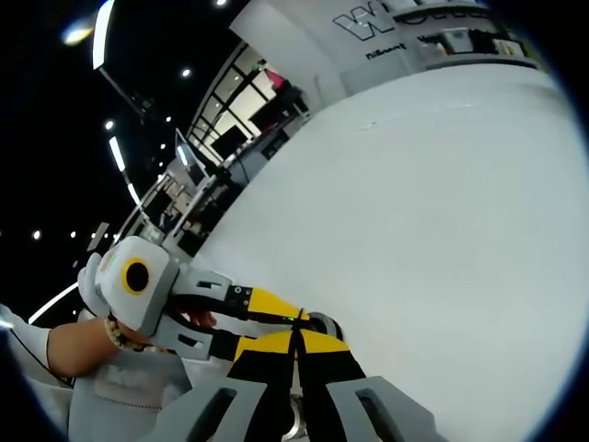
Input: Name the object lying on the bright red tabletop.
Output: The tabletop is white, not red.
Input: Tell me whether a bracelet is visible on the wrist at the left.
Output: Yes, there is a beaded bracelet on the wrist.
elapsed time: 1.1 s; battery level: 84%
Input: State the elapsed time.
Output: The elapsed time is 1.1 s.
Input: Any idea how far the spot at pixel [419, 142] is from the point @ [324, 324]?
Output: approx. 10.8 inches
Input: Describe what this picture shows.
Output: A fisheye view shows yellow-and-black gripper fingers meeting over a white surface, with a person's arm at the left and an office-like room with a dark ceiling behind.
